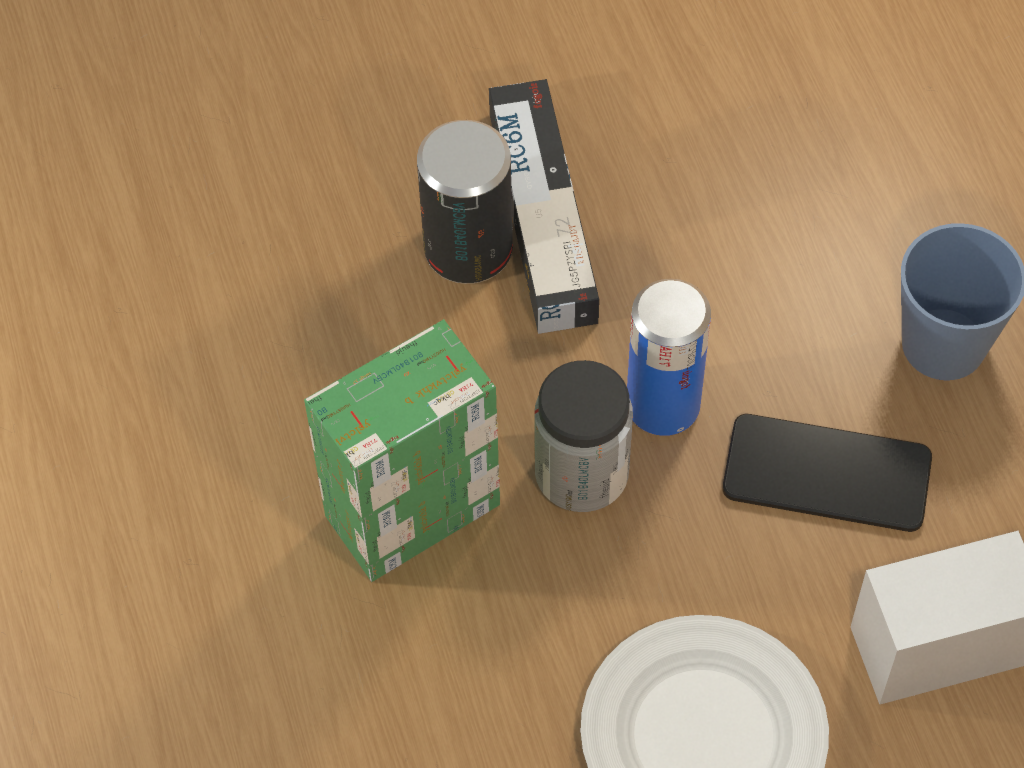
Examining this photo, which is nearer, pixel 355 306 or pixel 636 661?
pixel 636 661

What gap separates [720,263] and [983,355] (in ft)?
0.68

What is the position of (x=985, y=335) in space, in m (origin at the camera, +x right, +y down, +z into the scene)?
(0.327, -0.033, 1.641)

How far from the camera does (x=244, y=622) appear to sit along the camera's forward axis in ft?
5.33

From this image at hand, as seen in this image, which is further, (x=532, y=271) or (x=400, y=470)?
(x=532, y=271)

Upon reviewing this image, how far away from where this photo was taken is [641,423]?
1.68m

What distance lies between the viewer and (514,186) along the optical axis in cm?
175.6

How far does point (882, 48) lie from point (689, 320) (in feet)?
1.29

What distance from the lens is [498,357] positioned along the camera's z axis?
5.661 ft

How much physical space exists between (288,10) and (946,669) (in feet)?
2.43

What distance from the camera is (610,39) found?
1866 mm

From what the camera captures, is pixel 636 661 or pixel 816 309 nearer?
pixel 636 661

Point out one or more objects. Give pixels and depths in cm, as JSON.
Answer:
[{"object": "cup", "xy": [957, 293], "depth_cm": 172.0}, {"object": "can", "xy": [465, 200], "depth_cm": 165.6}]

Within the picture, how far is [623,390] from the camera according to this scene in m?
1.59

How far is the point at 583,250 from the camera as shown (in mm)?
1727

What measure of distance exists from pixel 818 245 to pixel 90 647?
0.61 m

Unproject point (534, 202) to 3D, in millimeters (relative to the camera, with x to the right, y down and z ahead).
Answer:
(17, -133, 1749)

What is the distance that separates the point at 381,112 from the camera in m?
1.83
